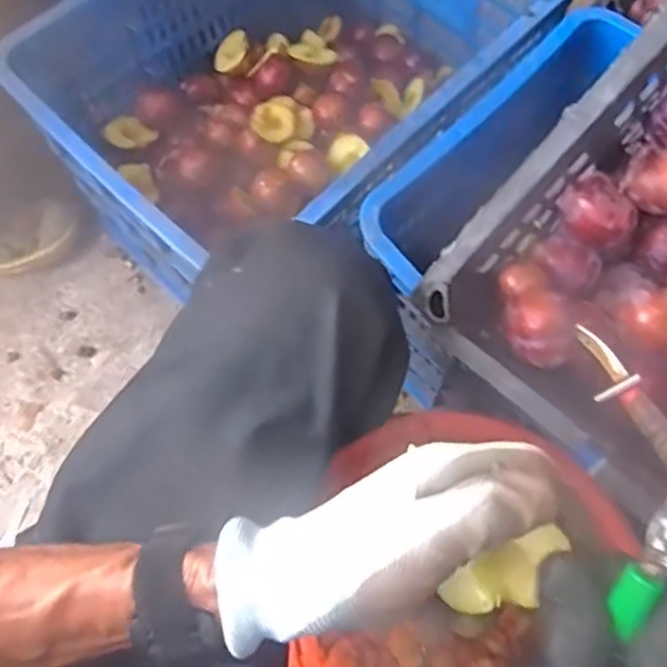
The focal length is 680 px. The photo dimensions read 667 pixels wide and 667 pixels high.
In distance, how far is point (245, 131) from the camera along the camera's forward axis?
77.6 cm

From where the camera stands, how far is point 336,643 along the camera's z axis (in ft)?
2.455

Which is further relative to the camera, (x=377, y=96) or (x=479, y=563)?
(x=377, y=96)

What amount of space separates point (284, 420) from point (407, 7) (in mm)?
849

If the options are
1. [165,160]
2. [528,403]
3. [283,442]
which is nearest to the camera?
[283,442]

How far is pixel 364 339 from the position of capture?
41.2 centimetres

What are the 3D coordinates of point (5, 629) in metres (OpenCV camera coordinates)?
(-0.136, 0.122, 0.306)

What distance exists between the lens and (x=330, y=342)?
399mm

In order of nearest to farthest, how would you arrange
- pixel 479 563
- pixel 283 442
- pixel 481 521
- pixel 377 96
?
pixel 481 521, pixel 479 563, pixel 283 442, pixel 377 96

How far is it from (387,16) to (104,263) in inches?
22.55

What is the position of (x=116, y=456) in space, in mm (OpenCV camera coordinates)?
(-122, 68, 402)

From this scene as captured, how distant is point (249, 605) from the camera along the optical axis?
29.7cm

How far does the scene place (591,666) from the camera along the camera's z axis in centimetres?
28.1

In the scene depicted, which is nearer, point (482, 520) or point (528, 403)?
point (482, 520)

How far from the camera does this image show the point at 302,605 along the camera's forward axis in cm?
30.0

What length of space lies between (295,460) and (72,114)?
1.885 feet

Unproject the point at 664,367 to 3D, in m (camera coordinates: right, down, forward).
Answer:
(0.264, 0.026, 0.536)

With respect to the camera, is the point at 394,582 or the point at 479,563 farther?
the point at 479,563

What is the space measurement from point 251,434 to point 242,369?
0.037m

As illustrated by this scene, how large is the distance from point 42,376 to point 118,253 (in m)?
0.184

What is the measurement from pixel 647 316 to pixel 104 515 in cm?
42.2

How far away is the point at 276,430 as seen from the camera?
1.291 feet

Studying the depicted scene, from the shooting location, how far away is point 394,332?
1.431ft
